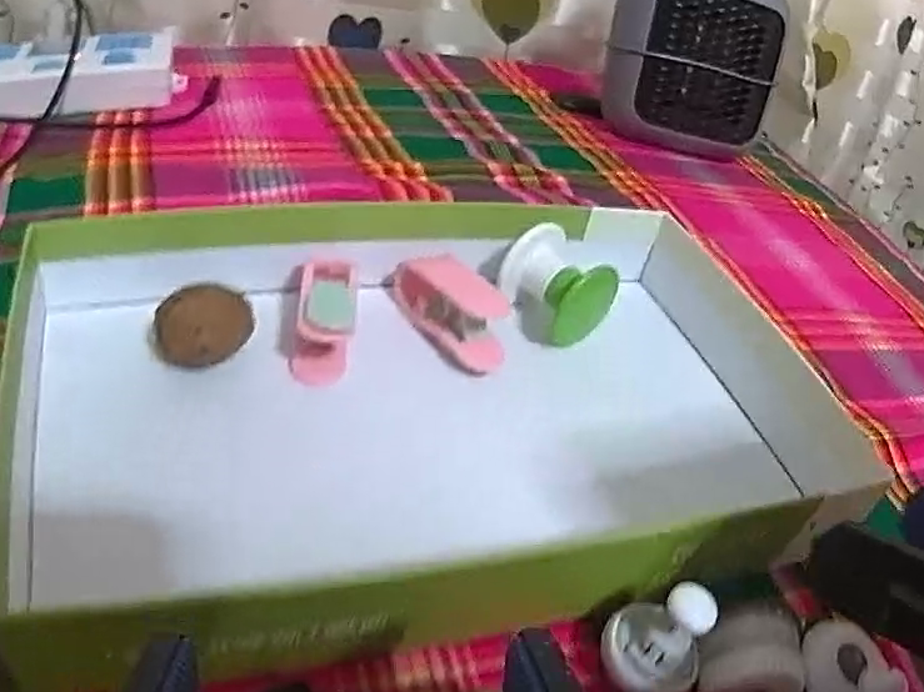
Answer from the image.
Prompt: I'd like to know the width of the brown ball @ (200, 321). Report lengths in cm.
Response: I'd estimate 3.0 centimeters.

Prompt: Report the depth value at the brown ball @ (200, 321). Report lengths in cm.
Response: That's 22.1 centimeters.

